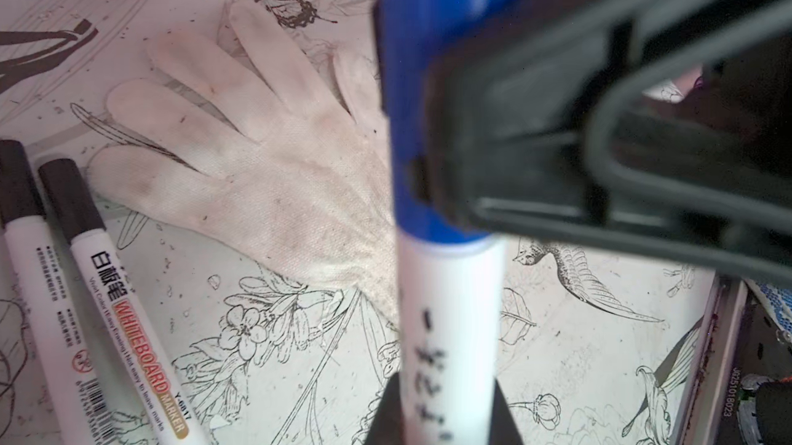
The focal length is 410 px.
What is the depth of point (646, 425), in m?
0.293
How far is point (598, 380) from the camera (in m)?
0.287
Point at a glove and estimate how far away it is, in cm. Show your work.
Position in the image: (281, 187)
Edge pixels: (235, 249), (314, 69)
Apparent span = √((314 − 235)² + (249 − 69)²) = 197 px
True span ≈ 11.1 cm
Distance = focal length × true span / apparent span = 410 × 11.1 / 197 = 23.1 cm
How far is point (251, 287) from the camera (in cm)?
21.0
